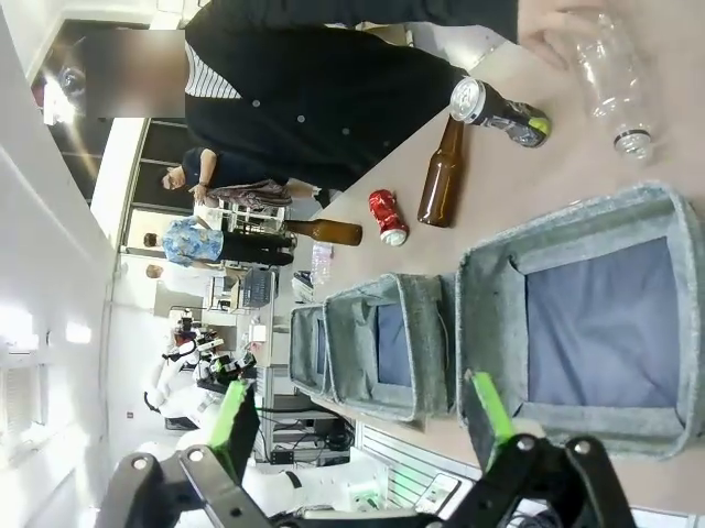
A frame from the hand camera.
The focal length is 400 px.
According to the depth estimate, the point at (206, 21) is 63 cm from the camera.
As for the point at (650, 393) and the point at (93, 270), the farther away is the point at (93, 270).
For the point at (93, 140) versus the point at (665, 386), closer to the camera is the point at (665, 386).
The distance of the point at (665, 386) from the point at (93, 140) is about 618 cm.
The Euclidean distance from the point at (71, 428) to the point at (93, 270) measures 185 cm.
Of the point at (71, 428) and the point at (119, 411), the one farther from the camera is the point at (119, 411).
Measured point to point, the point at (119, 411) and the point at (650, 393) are 573 cm apart.
